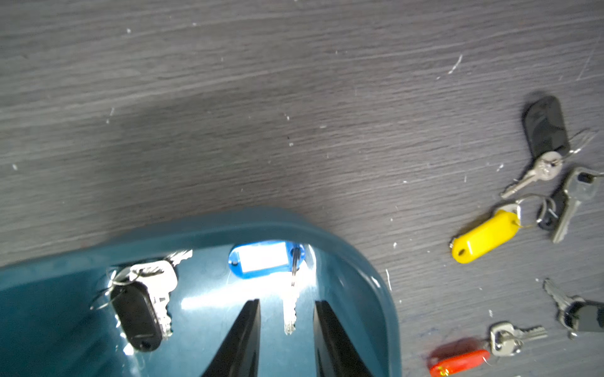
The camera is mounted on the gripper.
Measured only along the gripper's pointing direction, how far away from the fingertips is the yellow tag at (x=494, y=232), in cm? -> 5.1 centimeters.
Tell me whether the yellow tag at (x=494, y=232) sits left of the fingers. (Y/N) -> N.
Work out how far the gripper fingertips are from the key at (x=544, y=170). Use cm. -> 18.1 centimeters.
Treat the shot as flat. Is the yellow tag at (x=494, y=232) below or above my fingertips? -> Above.
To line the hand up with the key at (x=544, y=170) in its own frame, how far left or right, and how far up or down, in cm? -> Right by 16.4 centimeters, then up by 3.6 centimeters.
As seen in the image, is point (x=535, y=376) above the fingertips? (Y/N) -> N.
